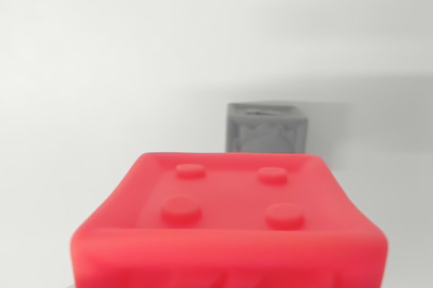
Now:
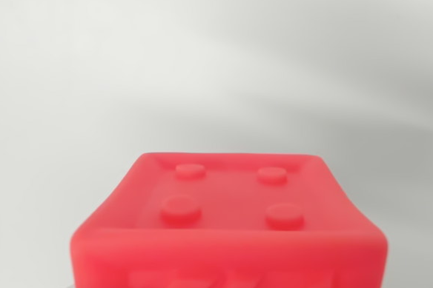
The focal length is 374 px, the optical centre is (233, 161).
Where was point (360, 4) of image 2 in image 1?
out of view
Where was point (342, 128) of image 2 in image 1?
out of view
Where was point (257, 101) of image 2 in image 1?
out of view
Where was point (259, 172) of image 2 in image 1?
moved
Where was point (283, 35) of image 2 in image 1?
out of view
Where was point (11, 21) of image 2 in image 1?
out of view
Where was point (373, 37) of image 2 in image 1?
out of view
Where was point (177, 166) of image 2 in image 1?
moved
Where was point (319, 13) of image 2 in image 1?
out of view
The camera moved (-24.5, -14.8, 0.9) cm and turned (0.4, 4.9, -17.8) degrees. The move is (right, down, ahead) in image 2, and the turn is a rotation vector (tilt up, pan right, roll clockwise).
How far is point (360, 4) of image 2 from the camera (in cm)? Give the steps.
Same point in image 1: out of view, so can't triangulate
Depth by eye: about 23.2 cm
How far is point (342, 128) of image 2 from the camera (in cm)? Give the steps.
Same point in image 1: out of view, so can't triangulate
Depth by eye: about 25.3 cm
